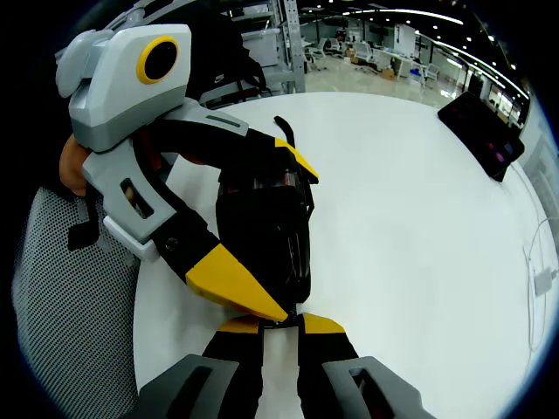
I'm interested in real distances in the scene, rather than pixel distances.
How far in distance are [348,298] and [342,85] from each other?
276.7 centimetres

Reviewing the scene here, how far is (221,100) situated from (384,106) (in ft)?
2.833

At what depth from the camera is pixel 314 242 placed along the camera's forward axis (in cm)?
15.7

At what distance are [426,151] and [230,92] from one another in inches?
34.89

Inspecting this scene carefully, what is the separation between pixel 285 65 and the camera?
769 millimetres

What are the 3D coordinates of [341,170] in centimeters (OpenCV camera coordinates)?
(6.8, -5.8, 19.5)

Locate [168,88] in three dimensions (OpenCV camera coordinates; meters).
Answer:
(-0.077, -0.091, 0.084)

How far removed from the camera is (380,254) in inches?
5.58

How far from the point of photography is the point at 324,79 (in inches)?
81.90

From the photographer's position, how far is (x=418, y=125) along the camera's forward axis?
9.75 inches

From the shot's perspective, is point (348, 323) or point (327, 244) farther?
point (327, 244)

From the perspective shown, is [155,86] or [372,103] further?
[372,103]

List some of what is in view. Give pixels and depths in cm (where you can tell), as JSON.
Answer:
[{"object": "case", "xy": [262, 226], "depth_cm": 8.3}, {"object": "mesh chair", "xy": [71, 289]}]

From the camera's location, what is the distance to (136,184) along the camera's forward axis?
7.1 centimetres

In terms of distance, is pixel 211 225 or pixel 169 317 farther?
pixel 211 225

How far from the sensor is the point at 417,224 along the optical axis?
0.492 ft

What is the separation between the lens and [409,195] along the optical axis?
0.168 m

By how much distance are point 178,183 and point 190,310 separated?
177 millimetres
